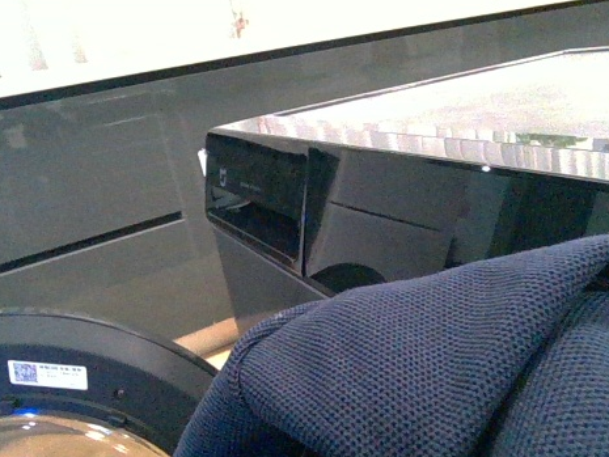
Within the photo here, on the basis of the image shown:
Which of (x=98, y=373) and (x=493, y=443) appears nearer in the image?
(x=493, y=443)

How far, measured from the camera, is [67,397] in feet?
1.53

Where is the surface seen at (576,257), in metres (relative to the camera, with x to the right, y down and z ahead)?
(0.040, 0.004, 0.075)

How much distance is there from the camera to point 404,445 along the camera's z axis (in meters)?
0.06

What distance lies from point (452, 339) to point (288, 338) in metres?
0.03

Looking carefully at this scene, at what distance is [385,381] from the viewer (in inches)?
2.68

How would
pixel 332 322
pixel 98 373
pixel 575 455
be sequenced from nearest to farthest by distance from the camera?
pixel 575 455 → pixel 332 322 → pixel 98 373

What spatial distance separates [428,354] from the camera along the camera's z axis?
0.07 meters

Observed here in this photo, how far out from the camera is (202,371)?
19.08 inches

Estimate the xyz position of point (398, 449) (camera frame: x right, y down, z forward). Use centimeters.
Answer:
(1.2, 2.8, 6.3)

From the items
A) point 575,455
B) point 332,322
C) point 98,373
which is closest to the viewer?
point 575,455

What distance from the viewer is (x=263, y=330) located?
8.7 cm

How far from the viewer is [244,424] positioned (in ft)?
0.27

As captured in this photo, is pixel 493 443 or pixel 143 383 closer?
pixel 493 443

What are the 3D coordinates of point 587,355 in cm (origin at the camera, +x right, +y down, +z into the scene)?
(3.7, 1.7, 6.7)

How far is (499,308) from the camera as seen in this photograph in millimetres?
72

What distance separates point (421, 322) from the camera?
0.07m

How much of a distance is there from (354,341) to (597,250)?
3.9 centimetres

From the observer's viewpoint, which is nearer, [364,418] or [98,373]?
[364,418]

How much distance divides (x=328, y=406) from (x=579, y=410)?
0.03 m

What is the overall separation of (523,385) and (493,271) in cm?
1.8
